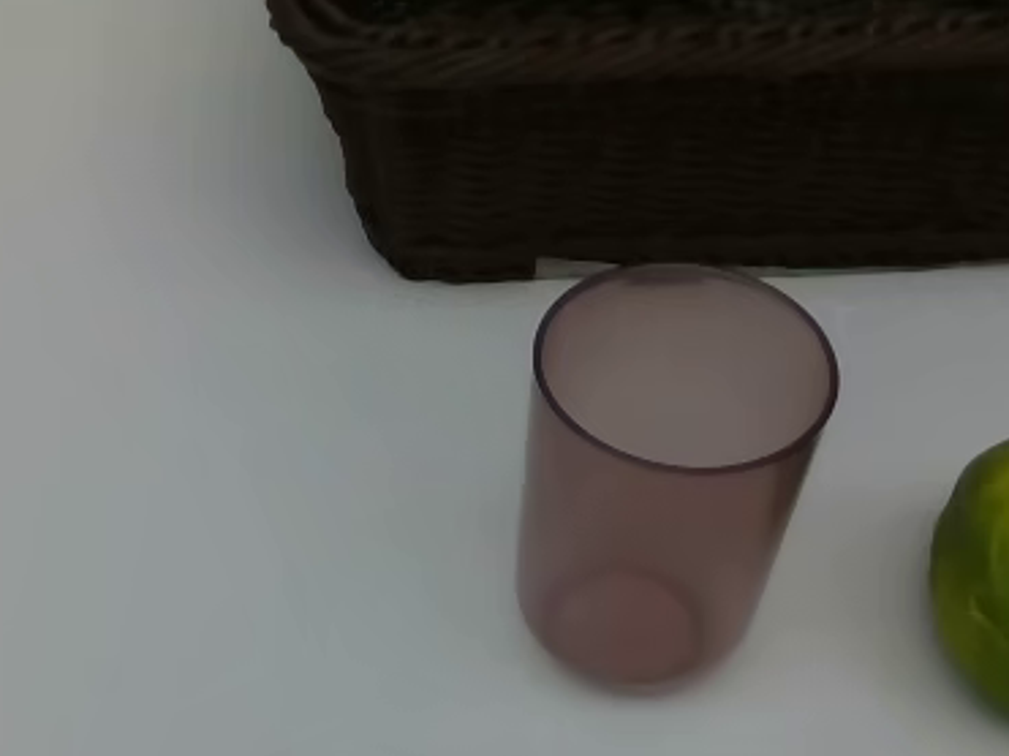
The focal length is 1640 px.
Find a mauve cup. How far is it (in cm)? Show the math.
Pixel: (686, 384)
Edges: (661, 687), (693, 267)
Span in the image = √((693 - 661)² + (687 - 267)²) = 421 px
Physical span ≈ 10.7 cm
Distance from the camera = focal length × physical span / span in the image = 1640 × 10.7 / 421 = 41.7 cm
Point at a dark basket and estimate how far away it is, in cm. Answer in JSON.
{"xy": [727, 112], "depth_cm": 46.8}
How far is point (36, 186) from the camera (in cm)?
56.3
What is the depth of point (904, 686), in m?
0.443
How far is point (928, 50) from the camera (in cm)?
44.3
